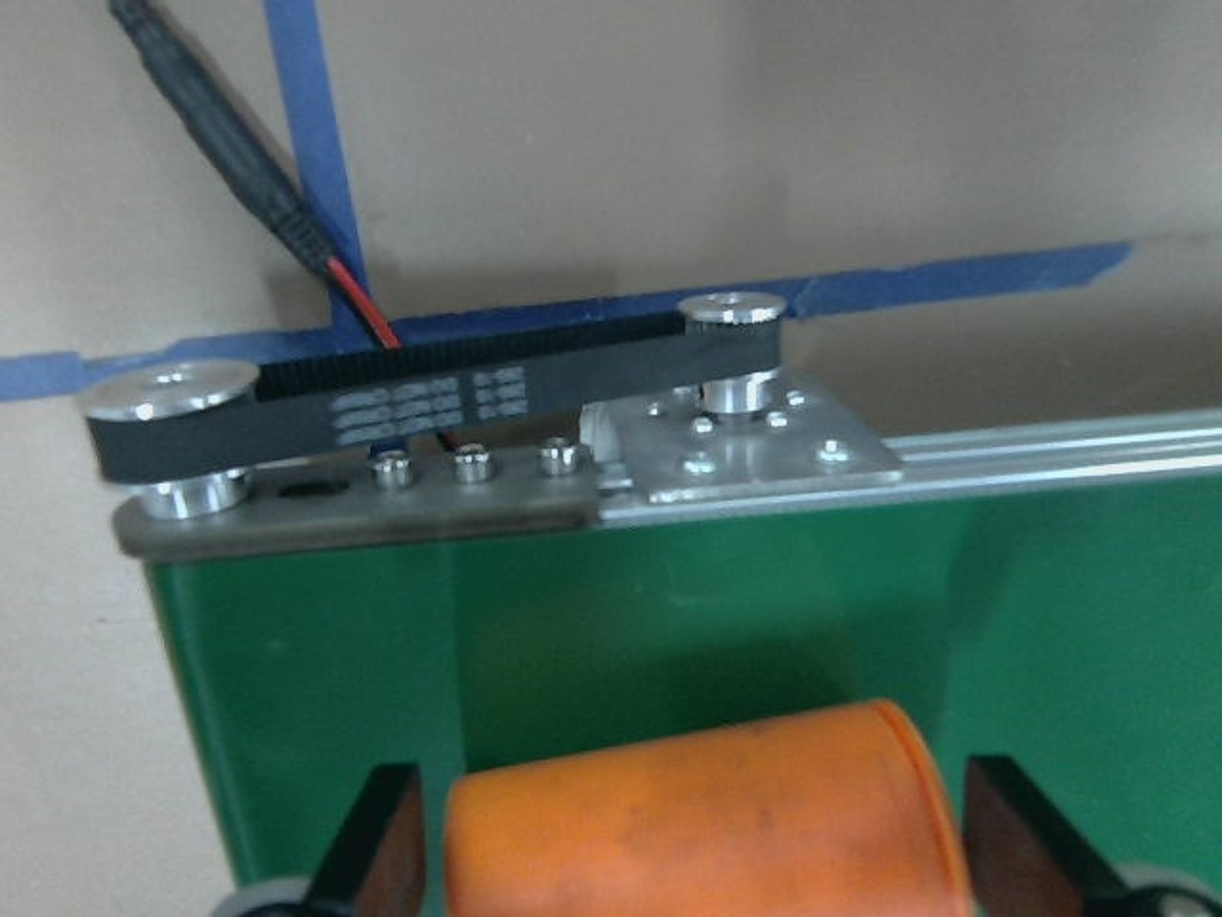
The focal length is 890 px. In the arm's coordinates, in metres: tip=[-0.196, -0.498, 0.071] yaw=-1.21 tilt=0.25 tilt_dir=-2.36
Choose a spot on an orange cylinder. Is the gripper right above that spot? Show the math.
Orange cylinder: at (808, 812)
Going straight down, the gripper lands at: (684, 779)
Offset right in the image ≈ 0.017 m
Offset up in the image ≈ 0.005 m, after correcting for the viewing angle (in raw pixels, the point is below the landing spot)
Image right, in the arm's axes = (cos(yaw), sin(yaw)) = (cos(-1.21), sin(-1.21)) = (0.353, -0.936)
Image up, in the arm's axes = (-sin(yaw), cos(yaw)) = (0.936, 0.353)
Move = offset right · image right + offset up · image up = 0.017 · (0.353, -0.936) + 0.005 · (0.936, 0.353) = (0.011, -0.014) m
Target = tip + move = (-0.196, -0.498) + (0.011, -0.014) = (-0.185, -0.512) m
Length of the move = √(0.011² + (-0.014)²) = 0.018 m
Lined up (within 0.02 m)? 0.018 < 0.02, so yes
